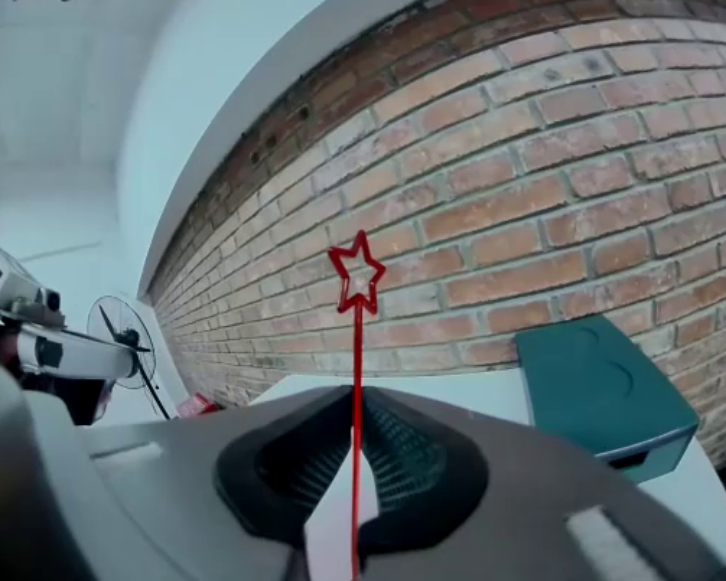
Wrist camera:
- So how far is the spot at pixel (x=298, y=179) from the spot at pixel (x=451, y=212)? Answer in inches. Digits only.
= 13.4
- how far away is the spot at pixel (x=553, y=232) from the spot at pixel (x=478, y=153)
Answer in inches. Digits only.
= 6.5
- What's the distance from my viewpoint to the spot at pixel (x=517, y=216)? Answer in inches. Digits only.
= 11.0
